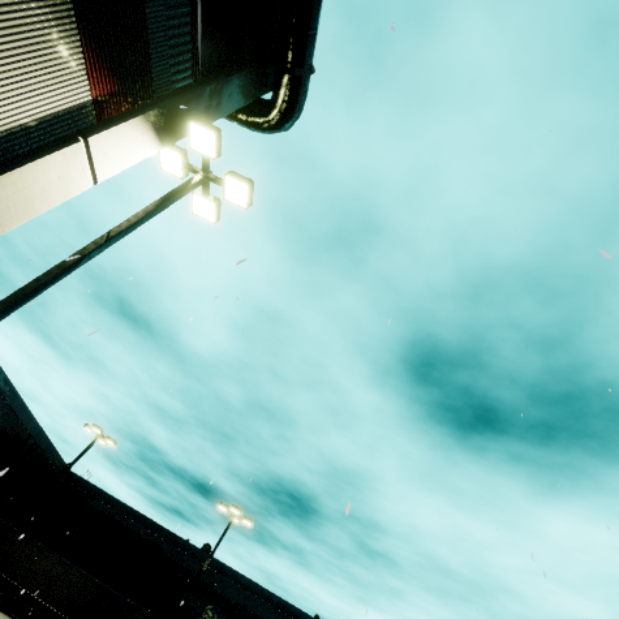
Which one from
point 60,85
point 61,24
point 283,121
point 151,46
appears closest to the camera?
point 61,24

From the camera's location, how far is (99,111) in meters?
7.68

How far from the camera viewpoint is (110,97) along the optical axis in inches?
304

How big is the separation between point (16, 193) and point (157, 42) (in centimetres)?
388

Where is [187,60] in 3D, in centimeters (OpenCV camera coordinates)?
(-254, -528, 898)

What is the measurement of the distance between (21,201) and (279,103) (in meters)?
7.31

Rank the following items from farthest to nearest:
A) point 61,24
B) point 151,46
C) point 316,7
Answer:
point 316,7
point 151,46
point 61,24

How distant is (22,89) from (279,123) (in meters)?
7.05

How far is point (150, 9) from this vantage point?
7.61m

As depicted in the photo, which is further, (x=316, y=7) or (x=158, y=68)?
(x=316, y=7)

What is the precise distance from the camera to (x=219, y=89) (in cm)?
1005

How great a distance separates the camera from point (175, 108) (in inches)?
355

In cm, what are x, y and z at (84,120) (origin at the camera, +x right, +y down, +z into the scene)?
(-386, -328, 748)

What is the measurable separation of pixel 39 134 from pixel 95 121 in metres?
1.09

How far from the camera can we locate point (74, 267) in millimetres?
7495

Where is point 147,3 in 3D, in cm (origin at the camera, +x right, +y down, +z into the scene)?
(-280, -540, 751)

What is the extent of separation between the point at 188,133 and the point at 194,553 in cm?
4843

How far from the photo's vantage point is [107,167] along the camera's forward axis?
8.14 metres

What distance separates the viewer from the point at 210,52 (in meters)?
9.70

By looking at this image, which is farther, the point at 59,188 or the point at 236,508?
the point at 236,508

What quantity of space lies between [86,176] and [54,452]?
46738mm

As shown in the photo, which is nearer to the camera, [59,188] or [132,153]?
[59,188]

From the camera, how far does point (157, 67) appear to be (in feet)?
27.4
